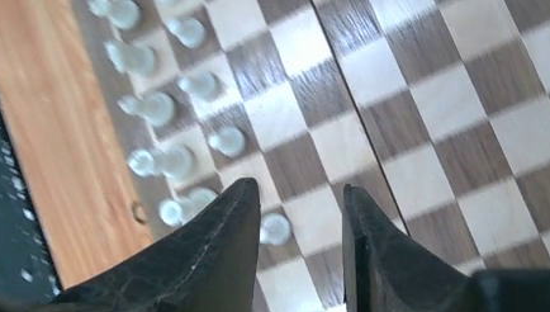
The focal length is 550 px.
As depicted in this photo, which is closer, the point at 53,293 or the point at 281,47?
the point at 281,47

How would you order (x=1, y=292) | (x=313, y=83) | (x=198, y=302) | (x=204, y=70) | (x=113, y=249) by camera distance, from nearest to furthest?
(x=198, y=302) < (x=313, y=83) < (x=204, y=70) < (x=113, y=249) < (x=1, y=292)

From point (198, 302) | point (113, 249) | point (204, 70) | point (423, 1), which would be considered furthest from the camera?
point (113, 249)

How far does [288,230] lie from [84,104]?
6.88 inches

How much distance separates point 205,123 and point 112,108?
0.065 meters

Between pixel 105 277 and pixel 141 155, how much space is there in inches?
8.15

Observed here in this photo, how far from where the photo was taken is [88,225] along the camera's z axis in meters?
0.380

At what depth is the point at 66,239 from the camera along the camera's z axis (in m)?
0.387

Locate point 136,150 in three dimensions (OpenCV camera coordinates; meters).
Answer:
(-0.082, -0.004, 0.334)

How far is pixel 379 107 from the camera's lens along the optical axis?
0.913 ft

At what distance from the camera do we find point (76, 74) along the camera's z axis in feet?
1.245

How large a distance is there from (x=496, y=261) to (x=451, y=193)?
0.128 ft

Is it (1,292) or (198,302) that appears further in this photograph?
(1,292)

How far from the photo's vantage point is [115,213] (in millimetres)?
371

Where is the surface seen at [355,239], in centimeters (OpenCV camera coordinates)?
(1.5, 1.5, 10.1)

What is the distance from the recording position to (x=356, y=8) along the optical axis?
0.921 ft

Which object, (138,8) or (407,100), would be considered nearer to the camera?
(407,100)

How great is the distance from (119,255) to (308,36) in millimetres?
194

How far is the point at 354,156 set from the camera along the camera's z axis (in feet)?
0.933

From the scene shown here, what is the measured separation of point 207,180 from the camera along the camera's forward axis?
318mm

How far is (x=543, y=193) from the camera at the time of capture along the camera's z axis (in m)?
0.251

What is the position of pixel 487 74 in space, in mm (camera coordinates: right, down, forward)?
(105, -40, 258)

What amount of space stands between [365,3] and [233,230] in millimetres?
200
